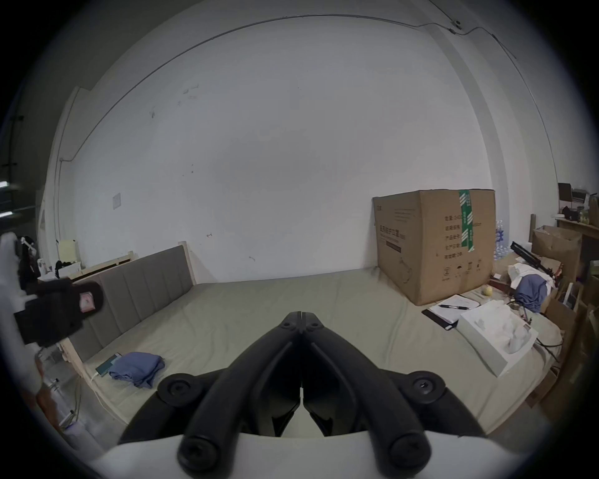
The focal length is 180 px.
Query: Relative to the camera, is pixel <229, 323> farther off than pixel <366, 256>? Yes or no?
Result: No.
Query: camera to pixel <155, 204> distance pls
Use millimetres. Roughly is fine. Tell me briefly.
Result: Roughly 1296 mm.
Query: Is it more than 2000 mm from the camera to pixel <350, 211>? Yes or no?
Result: No.
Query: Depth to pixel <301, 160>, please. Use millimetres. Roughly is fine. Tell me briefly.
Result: Approximately 1158 mm.
